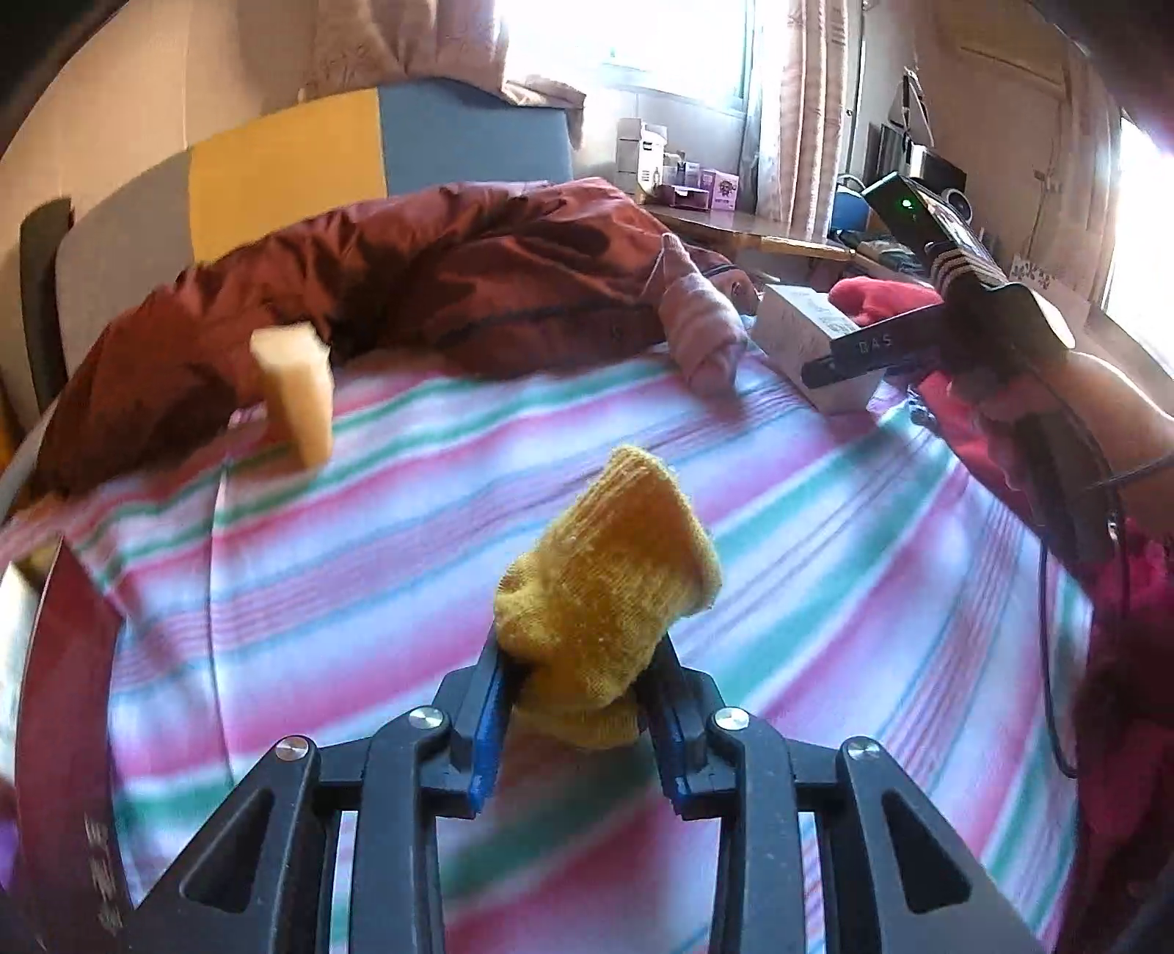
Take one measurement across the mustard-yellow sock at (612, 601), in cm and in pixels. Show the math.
True span ≈ 3.4 cm
Opposite edges: (526, 553), (664, 631)
Span in pixels = √((664 - 526)² + (631 - 553)²) = 159 px
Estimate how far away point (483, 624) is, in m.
0.144
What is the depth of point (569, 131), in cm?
69.1
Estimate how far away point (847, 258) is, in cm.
85.2
